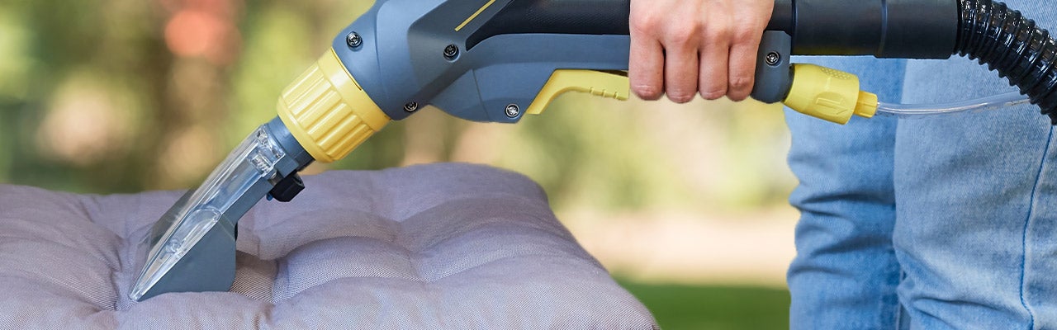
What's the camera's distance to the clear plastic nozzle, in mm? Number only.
1014
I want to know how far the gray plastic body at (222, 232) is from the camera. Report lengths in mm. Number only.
1002
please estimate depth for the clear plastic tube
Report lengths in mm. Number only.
975
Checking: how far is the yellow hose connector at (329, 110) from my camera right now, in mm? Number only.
990
